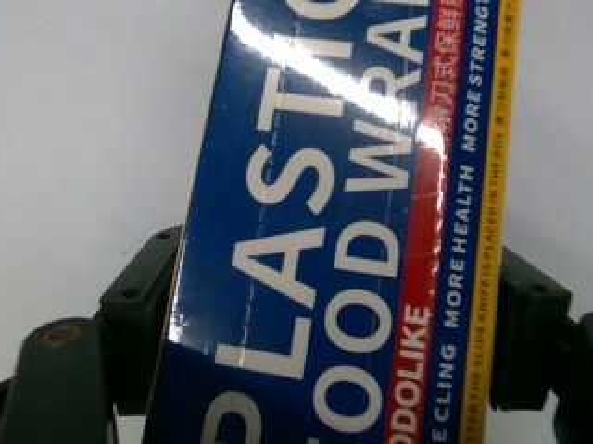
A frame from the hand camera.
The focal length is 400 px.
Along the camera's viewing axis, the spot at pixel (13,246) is 11.8 cm out.
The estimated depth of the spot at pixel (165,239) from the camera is 8.5 cm.
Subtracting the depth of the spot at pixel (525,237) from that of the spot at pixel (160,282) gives -5.8 cm.
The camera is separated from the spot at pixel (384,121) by 6.8 cm.
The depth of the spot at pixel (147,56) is 12.8 cm.
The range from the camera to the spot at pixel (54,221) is 12.0 cm.
